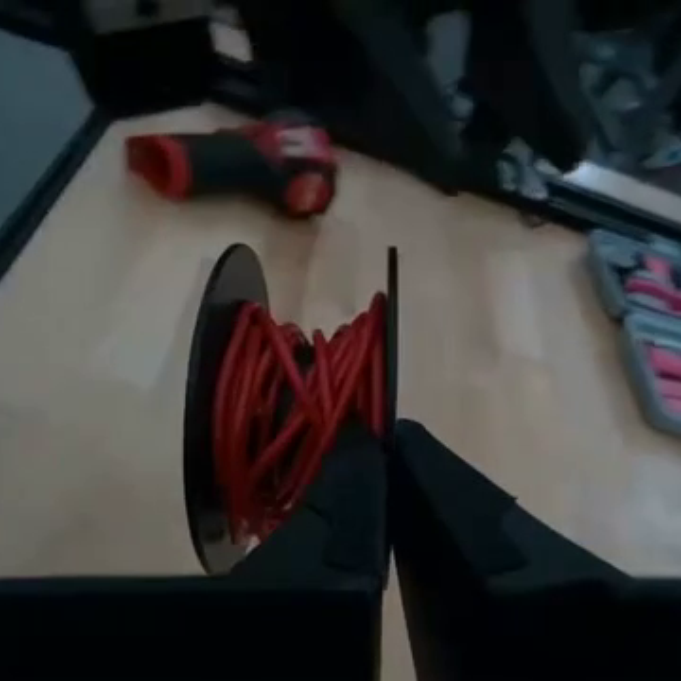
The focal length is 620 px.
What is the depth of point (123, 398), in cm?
38.2
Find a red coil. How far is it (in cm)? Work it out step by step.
Position in the image: (273, 436)
Edge pixels: (212, 418), (383, 418)
Size in the image = 383 − 212 = 171 px
Actual size ≈ 3.2 cm
Distance from the camera = focal length × actual size ÷ size in the image = 620 × 3.2 ÷ 171 = 11.6 cm
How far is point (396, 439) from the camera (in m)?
0.094
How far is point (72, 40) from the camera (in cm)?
15.3
